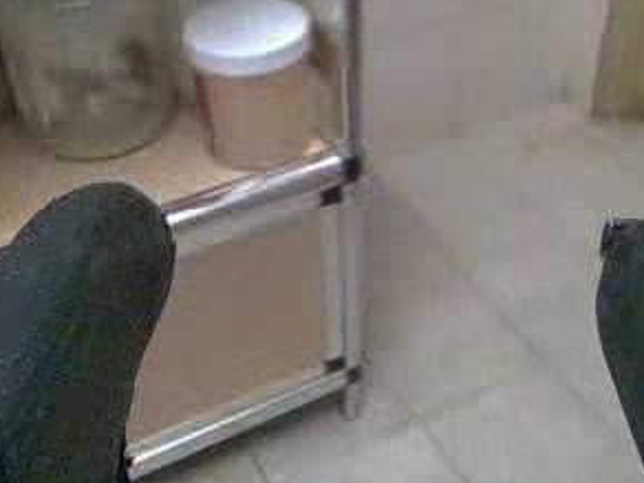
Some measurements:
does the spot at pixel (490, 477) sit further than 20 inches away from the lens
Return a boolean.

true

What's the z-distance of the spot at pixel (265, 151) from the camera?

30.3 inches

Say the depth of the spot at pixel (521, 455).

38.1 inches

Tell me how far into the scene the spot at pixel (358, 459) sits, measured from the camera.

38.2 inches

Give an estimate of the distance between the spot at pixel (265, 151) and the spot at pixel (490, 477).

16.9 inches

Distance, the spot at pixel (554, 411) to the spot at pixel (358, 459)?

8.8 inches

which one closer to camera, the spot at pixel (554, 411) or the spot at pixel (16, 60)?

the spot at pixel (16, 60)

